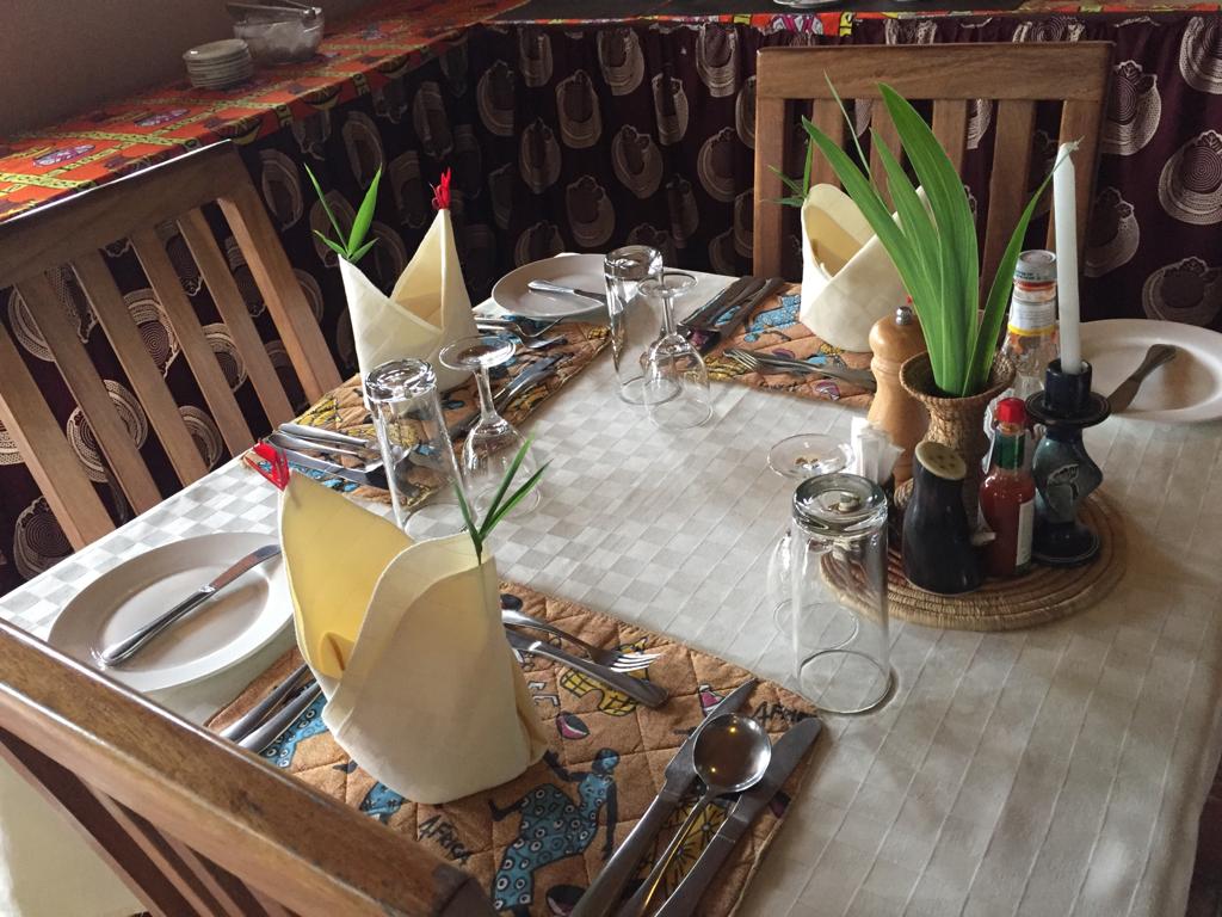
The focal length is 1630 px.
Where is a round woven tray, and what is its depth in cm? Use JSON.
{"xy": [1007, 595], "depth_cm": 109.9}
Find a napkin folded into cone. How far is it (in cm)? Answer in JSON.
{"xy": [405, 648], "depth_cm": 95.5}
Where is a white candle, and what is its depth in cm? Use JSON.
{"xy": [1067, 256], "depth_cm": 104.1}
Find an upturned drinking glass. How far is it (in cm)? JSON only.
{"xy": [841, 594], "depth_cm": 112.2}
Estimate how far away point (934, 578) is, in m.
1.107
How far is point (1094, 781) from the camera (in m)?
0.976
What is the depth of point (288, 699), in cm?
110.6
